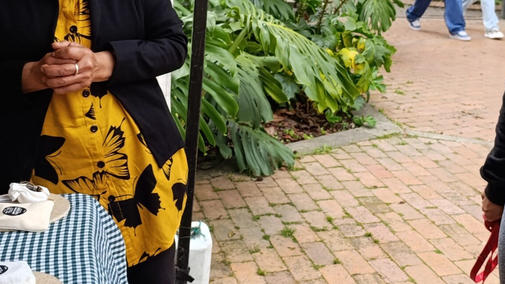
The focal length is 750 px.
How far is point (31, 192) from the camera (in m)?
1.311
